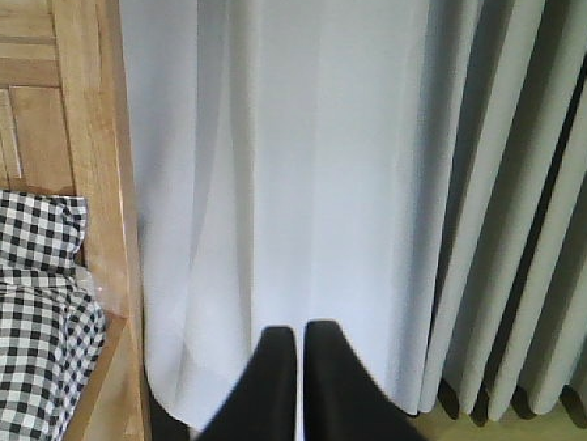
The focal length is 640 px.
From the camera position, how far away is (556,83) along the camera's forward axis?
0.978m

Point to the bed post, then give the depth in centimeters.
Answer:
(90, 118), 79.8 centimeters

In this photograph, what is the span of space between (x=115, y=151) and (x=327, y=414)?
2.542ft

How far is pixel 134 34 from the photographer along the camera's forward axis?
2.853 ft

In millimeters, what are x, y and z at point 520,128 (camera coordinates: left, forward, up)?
(-374, 1063, 150)

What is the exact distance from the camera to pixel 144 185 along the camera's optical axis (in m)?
0.951

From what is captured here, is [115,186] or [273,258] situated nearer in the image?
[115,186]

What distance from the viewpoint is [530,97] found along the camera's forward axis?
3.392ft

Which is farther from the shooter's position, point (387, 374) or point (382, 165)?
point (387, 374)

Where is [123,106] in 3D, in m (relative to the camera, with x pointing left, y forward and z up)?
(0.217, 0.828, 0.146)

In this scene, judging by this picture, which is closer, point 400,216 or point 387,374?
point 400,216

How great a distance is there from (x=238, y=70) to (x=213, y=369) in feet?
1.550

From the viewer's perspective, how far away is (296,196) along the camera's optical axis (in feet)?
3.095

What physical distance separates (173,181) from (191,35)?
212 millimetres

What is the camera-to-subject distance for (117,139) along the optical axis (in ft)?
2.669

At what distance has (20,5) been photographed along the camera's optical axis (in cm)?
73.7

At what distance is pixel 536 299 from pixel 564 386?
1.251ft

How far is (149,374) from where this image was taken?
1029mm

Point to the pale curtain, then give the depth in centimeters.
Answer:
[285,118], 88.6 centimeters
